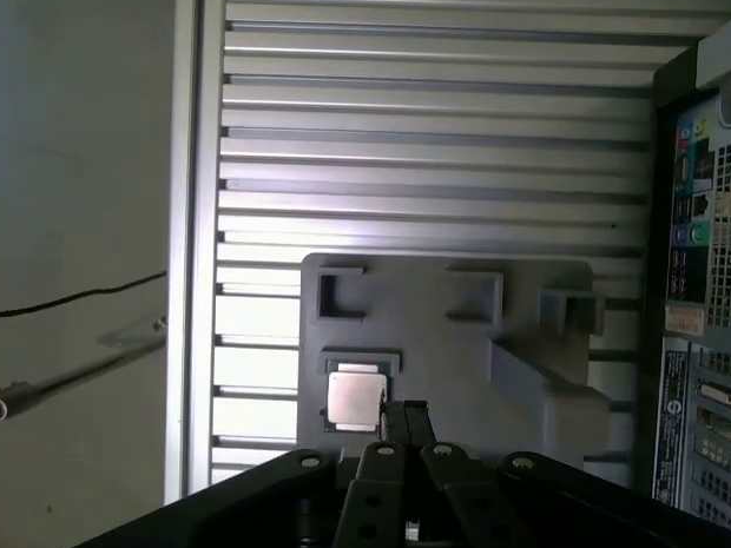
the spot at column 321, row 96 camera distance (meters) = 0.352
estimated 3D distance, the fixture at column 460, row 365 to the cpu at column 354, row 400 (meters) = 0.083
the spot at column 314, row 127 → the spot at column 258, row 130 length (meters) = 0.043
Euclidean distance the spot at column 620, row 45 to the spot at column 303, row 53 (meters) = 0.237
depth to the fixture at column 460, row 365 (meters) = 0.347
